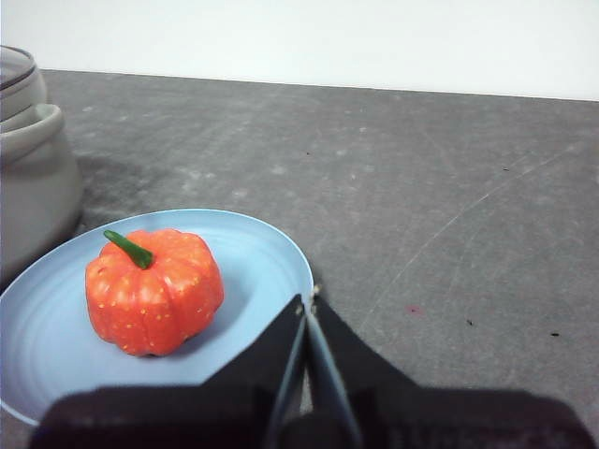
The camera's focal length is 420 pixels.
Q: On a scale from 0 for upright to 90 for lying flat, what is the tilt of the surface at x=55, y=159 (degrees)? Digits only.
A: 17
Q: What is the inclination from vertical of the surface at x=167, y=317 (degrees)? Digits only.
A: 11
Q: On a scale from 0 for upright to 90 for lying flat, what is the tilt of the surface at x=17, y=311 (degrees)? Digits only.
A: 39
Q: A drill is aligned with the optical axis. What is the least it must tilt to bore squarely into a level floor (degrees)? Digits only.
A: 56
